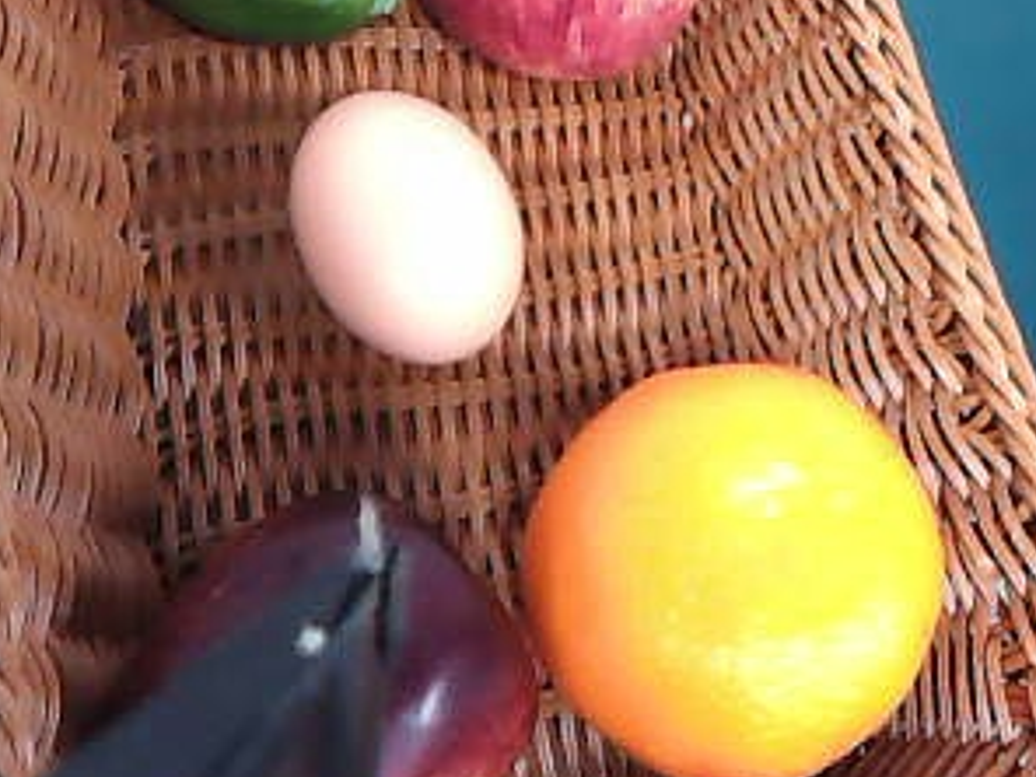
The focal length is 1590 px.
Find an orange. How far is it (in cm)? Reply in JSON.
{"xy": [729, 540], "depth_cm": 27.5}
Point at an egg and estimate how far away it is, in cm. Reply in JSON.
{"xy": [404, 208], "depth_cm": 31.1}
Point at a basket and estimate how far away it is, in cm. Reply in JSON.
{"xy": [131, 369], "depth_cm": 31.6}
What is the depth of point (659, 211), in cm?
37.4
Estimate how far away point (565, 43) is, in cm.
34.7
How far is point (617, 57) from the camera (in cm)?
35.4
